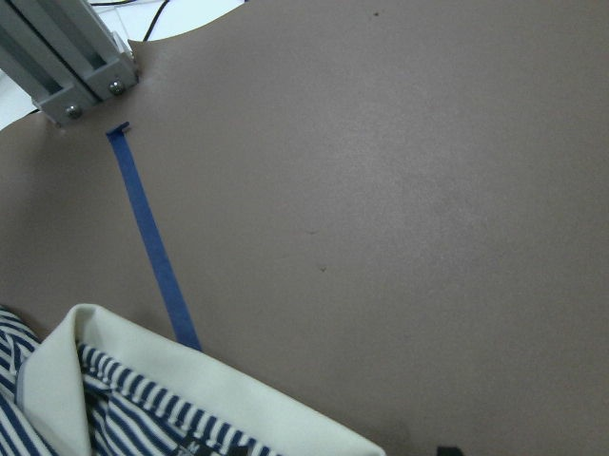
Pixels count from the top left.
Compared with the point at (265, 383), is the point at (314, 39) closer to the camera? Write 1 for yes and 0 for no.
0

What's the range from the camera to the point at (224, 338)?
The camera is 21.3 cm from the point at (224, 338).

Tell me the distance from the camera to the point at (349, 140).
Roughly 24.8 cm.

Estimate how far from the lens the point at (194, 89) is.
I'd estimate 29.6 cm.

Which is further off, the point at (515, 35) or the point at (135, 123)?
The point at (135, 123) sits farther back.

